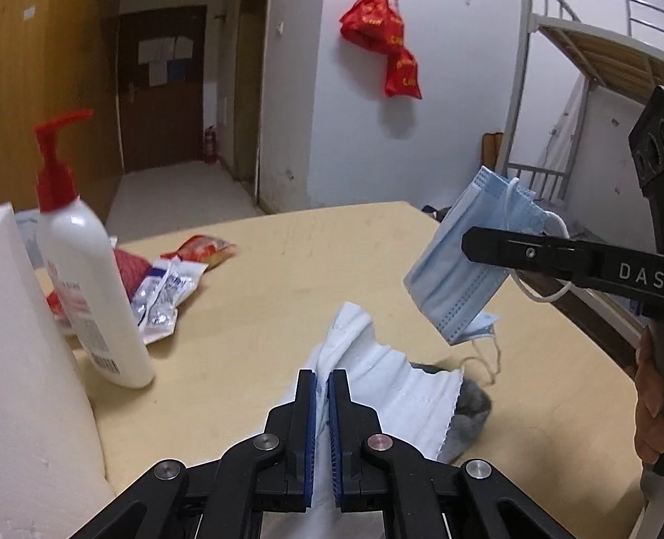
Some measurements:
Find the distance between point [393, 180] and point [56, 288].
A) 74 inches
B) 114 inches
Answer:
A
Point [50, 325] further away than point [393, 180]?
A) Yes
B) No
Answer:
B
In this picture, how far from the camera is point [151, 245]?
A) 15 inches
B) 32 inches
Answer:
A
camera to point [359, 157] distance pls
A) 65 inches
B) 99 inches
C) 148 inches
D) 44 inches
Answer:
A
